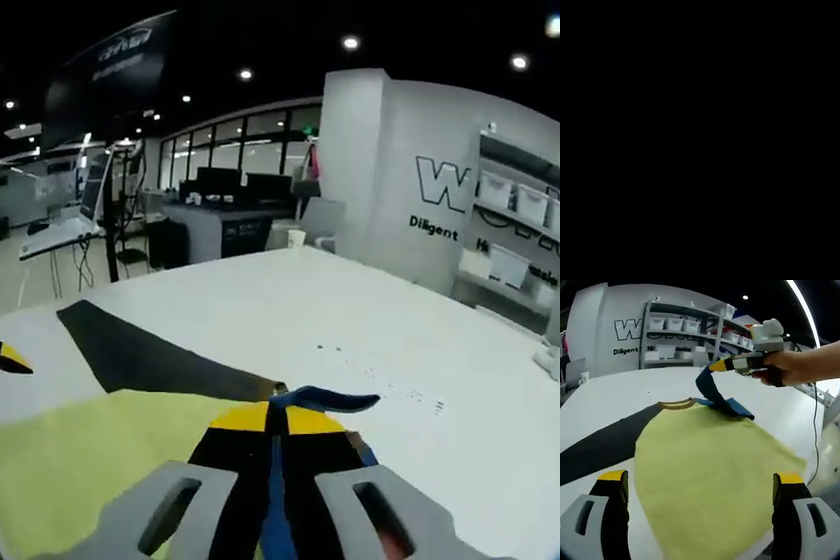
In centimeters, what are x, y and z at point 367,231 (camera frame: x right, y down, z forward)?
(90.8, -50.4, 240.9)

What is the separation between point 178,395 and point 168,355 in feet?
0.282

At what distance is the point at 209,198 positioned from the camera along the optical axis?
2.707 m

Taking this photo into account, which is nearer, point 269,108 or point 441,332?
point 441,332

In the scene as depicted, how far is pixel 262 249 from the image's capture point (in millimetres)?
2591

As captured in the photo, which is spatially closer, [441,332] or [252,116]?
[441,332]

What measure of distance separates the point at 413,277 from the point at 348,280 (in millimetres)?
1933

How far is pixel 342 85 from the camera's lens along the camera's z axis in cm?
204.1

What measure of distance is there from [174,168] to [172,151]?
51.4 cm

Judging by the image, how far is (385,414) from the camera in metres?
0.277

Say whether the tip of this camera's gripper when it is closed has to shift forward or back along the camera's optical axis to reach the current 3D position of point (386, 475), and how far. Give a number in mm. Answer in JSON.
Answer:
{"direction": "back", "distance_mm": 76}

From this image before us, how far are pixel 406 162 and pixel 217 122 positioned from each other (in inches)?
155.65

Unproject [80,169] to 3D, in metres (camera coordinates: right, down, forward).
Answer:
(-4.839, -2.800, 4.106)

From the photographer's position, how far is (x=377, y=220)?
2449 mm

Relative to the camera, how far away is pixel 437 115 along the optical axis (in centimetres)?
171.4

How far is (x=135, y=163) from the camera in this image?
2400 millimetres

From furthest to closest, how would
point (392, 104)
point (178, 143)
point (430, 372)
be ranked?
1. point (178, 143)
2. point (392, 104)
3. point (430, 372)

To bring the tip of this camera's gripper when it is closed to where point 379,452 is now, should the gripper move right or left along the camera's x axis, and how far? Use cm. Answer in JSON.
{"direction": "right", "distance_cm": 11.2}

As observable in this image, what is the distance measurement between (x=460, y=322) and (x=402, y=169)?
7.054 feet

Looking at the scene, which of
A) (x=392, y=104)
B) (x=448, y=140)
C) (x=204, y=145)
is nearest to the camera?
(x=448, y=140)

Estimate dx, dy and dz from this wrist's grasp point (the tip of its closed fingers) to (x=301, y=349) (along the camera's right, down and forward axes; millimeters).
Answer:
(29, 55, 279)

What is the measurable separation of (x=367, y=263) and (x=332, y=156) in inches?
48.07

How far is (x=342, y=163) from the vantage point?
91.51 inches

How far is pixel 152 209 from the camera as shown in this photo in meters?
4.897

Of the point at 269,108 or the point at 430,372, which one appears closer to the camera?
the point at 430,372

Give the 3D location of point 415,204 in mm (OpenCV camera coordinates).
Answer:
(1372, -772, 2150)

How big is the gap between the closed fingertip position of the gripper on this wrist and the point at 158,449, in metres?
0.188
